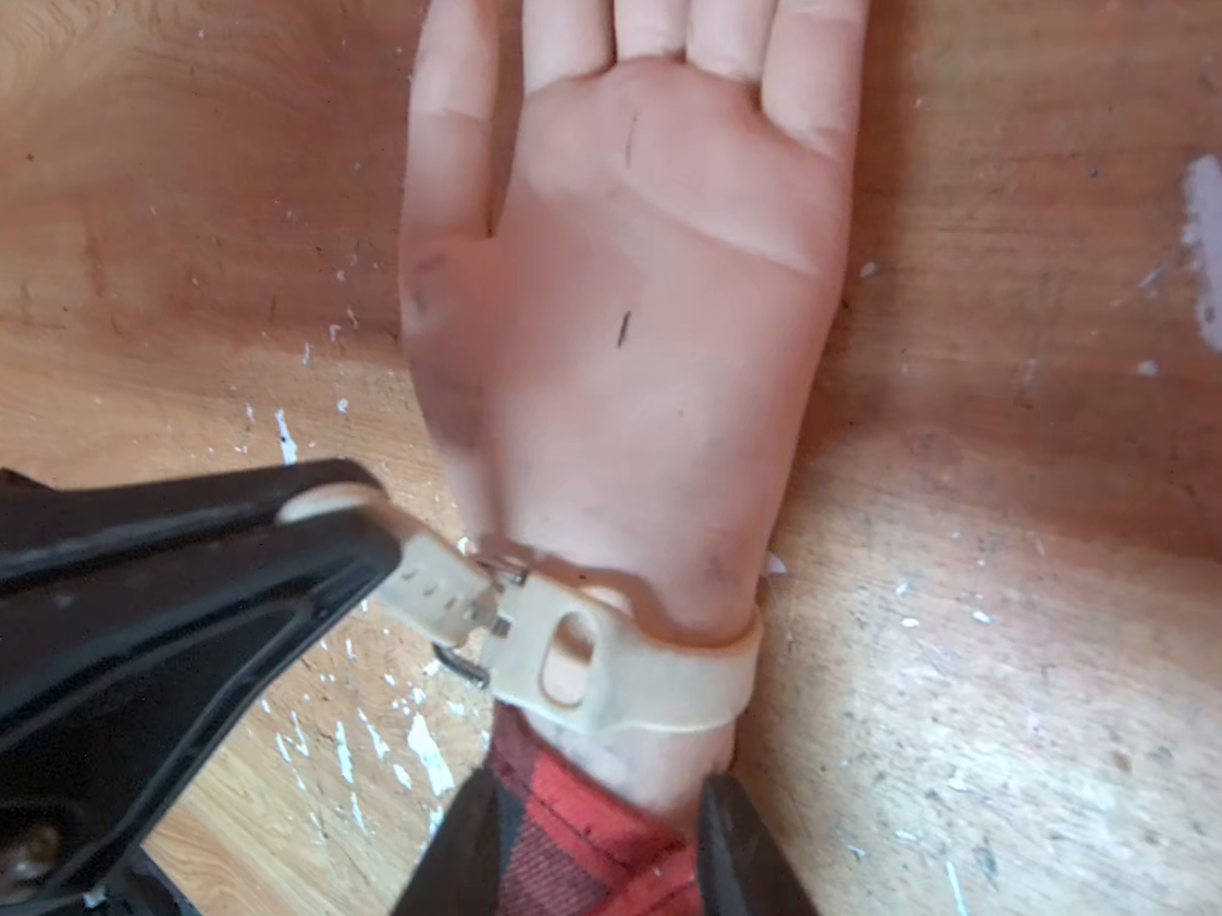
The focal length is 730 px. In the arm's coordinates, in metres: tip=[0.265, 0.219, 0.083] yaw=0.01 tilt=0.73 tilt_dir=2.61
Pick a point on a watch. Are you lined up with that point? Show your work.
Watch: pixel (627, 672)
Where the gripper would land, going straight down: (738, 702)
Gap right in the picture ≈ -0.012 m
Gap up in the picture ≈ 0.007 m
Picture right, in the arm's axes = (cos(yaw), sin(yaw)) = (cos(0.01), sin(0.01)) = (1.000, 0.010)
Picture up, in the arm's axes = (-sin(yaw), cos(yaw)) = (-0.010, 1.000)
Move = gap right × picture right + gap up × picture up = -0.012 × (1.000, 0.010) + 0.007 × (-0.010, 1.000) = (-0.012, 0.007) m
Target = tip + move = (0.265, 0.219) + (-0.012, 0.007) = (0.253, 0.226) m
Length of the move = √((-0.012)² + 0.007²) = 0.014 m
Lined up (within 0.02 m)? 0.014 < 0.02, so yes
